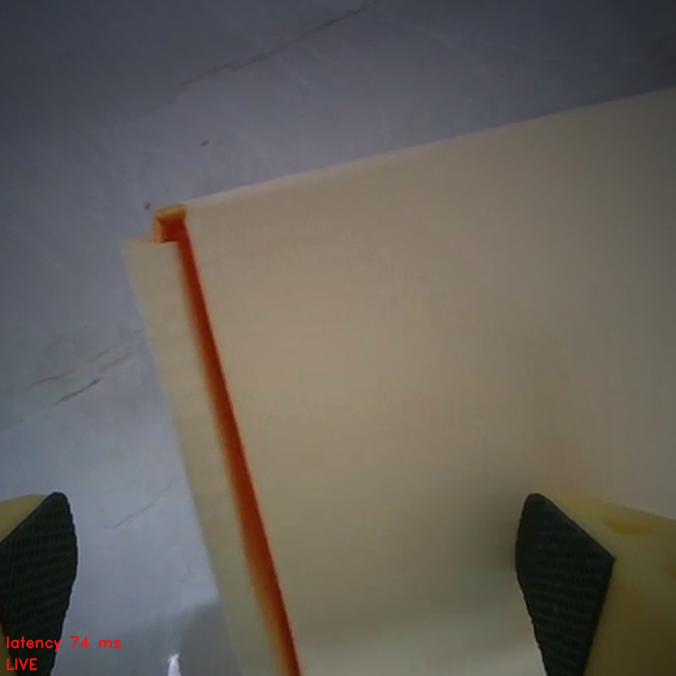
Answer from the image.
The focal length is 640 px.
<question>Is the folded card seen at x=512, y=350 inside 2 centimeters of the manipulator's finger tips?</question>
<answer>No</answer>
